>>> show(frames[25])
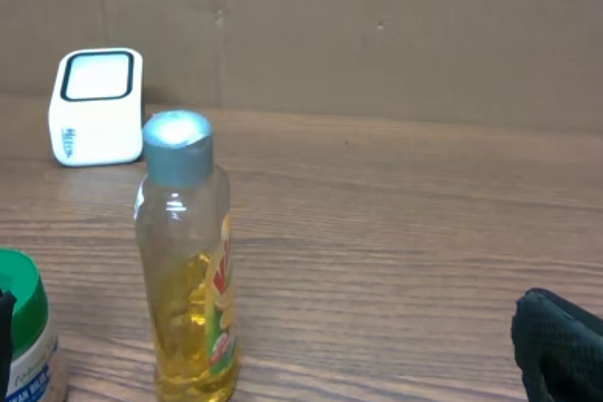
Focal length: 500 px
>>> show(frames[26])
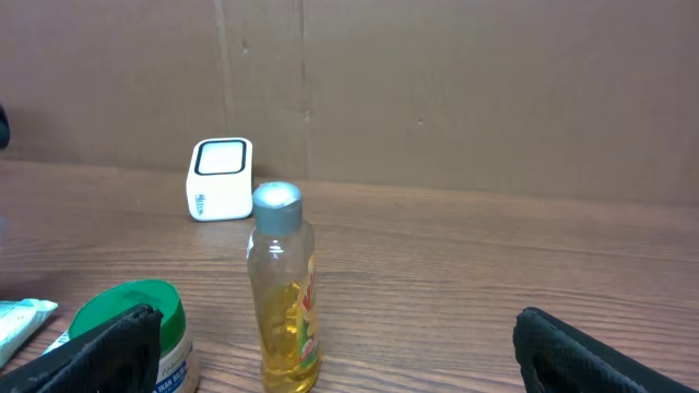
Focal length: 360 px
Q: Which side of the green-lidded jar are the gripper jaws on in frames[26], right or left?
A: Right.
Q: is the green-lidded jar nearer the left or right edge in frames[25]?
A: Left.
